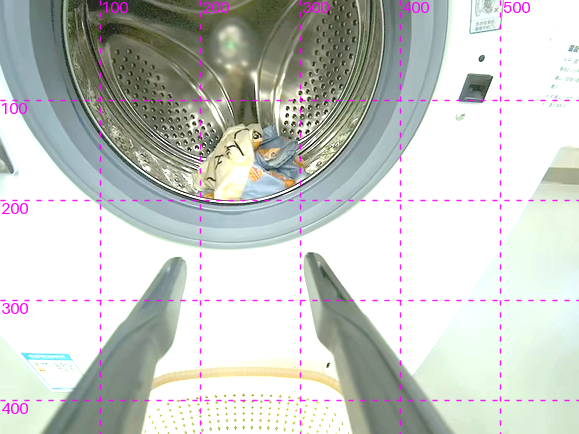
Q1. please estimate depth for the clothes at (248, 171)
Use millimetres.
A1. Around 362 millimeters.

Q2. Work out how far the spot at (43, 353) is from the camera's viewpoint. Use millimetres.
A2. Around 323 millimeters.

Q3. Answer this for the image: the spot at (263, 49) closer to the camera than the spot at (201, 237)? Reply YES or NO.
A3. NO.

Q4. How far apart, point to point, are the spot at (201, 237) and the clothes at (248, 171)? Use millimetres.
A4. Around 117 millimeters.

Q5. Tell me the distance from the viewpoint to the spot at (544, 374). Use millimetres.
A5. Around 526 millimeters.

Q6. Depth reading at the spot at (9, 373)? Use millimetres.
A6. Around 402 millimeters.

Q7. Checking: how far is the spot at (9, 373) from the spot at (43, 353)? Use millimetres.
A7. Around 178 millimeters.

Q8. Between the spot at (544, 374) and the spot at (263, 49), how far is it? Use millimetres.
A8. Around 712 millimeters.

